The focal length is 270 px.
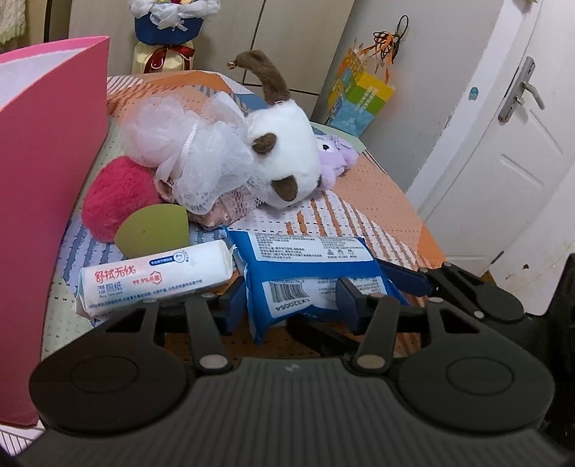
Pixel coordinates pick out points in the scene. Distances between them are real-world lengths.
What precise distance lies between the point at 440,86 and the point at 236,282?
667mm

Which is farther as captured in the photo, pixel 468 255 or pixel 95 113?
pixel 468 255

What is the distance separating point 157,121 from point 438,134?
0.616 metres

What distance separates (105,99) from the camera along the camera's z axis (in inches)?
7.97

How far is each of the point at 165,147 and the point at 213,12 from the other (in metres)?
0.648

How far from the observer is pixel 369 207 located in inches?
11.08

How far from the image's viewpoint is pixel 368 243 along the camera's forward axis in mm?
236

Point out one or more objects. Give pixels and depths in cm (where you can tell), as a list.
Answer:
- blue wipes pack (305,270): 15.9 cm
- white wipes pack (153,280): 10.8 cm
- green sponge (153,230): 13.4 cm
- cloth-covered table (378,200): 29.8 cm
- white-and-brown plush (284,154): 18.3 cm
- white mesh puff (194,150)

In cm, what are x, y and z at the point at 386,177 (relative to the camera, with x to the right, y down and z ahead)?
(13.1, -5.9, 34.5)

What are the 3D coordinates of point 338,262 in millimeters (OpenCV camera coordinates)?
(32, 28, 173)

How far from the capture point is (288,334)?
0.503 feet

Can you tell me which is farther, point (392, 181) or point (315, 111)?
point (315, 111)

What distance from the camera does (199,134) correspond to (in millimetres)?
147

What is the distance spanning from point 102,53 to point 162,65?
554 mm

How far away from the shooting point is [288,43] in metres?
0.857

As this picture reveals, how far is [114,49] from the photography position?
62.2cm

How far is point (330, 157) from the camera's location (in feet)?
0.829

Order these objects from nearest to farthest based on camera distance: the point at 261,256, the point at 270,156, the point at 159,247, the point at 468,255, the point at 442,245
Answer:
the point at 159,247, the point at 261,256, the point at 270,156, the point at 442,245, the point at 468,255
